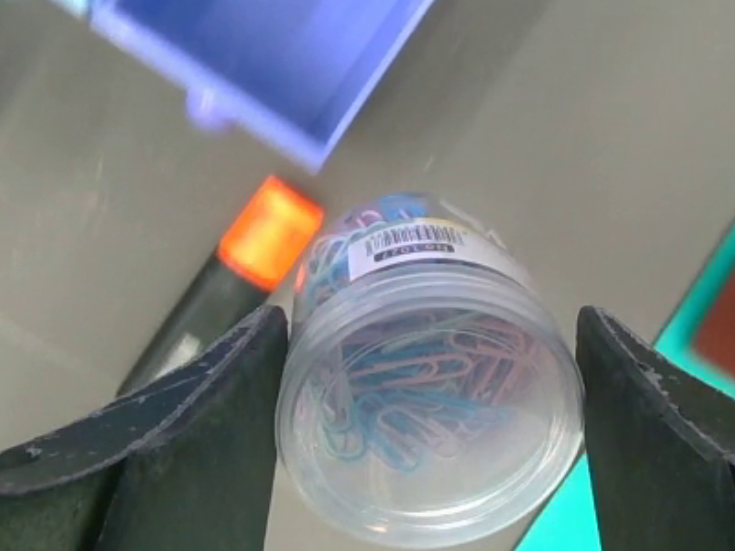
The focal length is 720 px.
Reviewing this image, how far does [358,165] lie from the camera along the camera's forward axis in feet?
0.952

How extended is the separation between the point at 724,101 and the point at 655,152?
4.0cm

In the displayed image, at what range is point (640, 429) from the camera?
9.7 cm

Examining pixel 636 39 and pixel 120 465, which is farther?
pixel 636 39

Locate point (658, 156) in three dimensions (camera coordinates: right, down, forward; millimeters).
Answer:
(128, -52, 301)

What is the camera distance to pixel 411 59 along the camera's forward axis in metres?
0.283

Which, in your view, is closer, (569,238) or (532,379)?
(532,379)

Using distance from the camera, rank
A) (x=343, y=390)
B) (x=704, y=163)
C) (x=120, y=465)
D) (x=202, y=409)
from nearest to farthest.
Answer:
(x=120, y=465), (x=202, y=409), (x=343, y=390), (x=704, y=163)

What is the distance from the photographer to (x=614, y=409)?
0.371ft

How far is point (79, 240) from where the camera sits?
0.940ft

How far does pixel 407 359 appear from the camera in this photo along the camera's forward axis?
135 mm

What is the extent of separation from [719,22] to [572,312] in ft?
0.468

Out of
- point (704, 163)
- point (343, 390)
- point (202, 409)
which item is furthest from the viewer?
point (704, 163)

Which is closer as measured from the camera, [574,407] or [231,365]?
[231,365]

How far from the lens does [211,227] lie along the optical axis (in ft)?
0.951

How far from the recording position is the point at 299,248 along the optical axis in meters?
0.284

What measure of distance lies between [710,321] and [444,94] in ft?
0.512

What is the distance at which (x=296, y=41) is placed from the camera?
27.5cm

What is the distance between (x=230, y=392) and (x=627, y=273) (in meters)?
0.247

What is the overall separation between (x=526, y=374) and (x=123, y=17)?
0.147 metres

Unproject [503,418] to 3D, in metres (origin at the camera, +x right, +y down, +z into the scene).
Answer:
(0.026, 0.028, 0.139)

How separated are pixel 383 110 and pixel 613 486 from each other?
20.2cm

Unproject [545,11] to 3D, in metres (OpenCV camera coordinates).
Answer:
(0.073, -0.109, 0.283)
